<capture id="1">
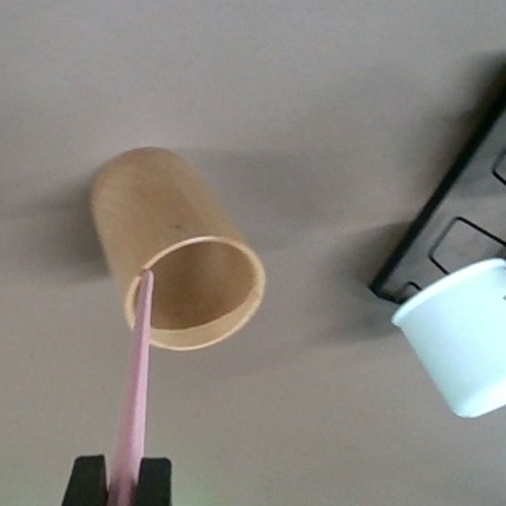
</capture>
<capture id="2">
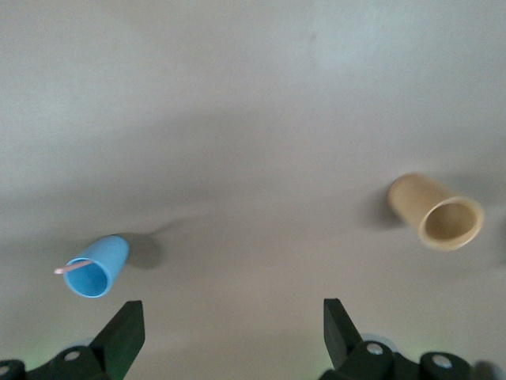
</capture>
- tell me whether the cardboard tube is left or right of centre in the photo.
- Right
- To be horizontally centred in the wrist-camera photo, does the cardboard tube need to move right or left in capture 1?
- Right
